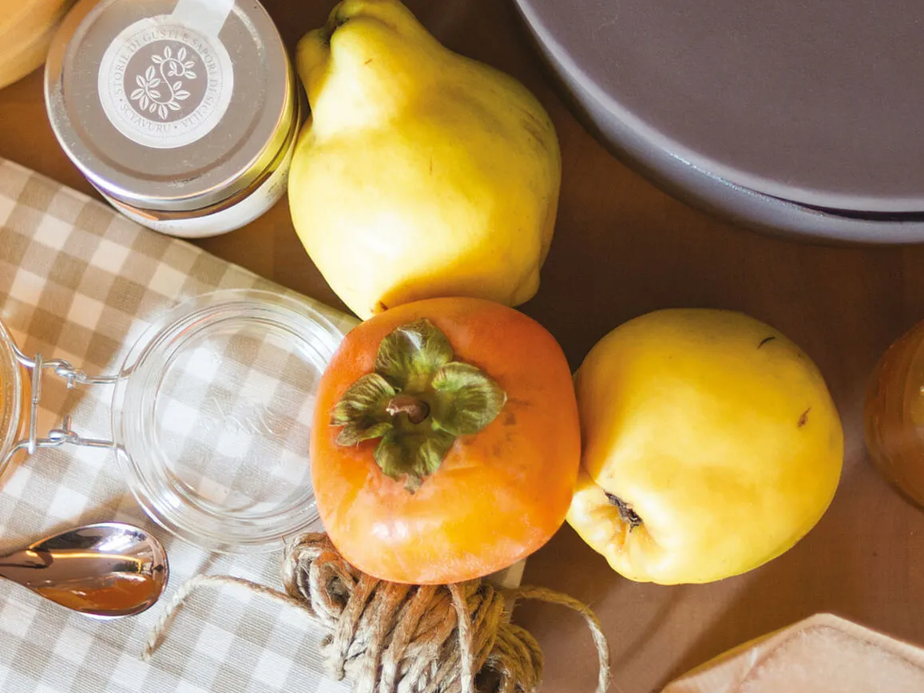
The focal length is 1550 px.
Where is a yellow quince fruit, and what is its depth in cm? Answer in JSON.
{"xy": [417, 165], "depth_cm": 42.8}
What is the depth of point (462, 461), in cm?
40.0
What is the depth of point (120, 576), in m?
0.49
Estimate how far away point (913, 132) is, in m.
0.39
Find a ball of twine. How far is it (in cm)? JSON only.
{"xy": [422, 648], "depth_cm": 44.6}
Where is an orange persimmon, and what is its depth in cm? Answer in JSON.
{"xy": [444, 441], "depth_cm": 40.2}
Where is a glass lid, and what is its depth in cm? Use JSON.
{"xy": [225, 418], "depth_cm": 49.5}
